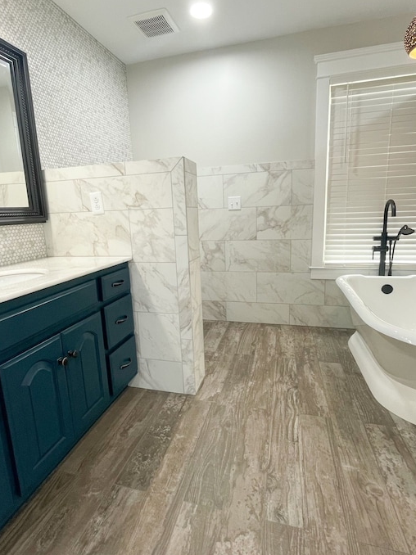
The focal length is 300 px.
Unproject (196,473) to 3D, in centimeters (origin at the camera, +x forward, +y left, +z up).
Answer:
(138, 6, -88)

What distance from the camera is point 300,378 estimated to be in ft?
6.85

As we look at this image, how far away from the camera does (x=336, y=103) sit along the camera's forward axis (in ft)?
8.19

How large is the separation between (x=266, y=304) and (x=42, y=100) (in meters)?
2.46

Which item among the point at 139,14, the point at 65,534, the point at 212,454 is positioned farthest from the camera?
the point at 139,14

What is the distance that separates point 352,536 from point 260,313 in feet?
6.56

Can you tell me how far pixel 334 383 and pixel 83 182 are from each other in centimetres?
207

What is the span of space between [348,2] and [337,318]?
2.51 m

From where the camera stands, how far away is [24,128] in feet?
5.67

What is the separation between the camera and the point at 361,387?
6.42 feet

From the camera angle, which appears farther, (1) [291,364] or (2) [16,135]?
(1) [291,364]

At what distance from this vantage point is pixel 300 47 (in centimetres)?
248

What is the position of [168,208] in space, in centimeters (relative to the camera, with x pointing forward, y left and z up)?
(171, 23, 41)

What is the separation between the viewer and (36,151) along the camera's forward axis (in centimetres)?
181

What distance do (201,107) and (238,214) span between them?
1.07 meters

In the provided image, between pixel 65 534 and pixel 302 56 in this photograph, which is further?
pixel 302 56

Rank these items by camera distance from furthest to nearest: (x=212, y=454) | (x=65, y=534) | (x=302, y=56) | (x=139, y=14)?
(x=302, y=56) > (x=139, y=14) > (x=212, y=454) > (x=65, y=534)

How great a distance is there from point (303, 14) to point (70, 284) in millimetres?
2618

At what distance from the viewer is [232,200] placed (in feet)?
9.33

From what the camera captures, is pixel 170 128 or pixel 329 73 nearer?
pixel 329 73

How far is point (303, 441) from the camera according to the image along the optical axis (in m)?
1.55

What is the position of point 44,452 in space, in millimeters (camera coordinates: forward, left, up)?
(1249, 678, -722)

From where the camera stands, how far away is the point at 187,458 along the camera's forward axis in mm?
1460
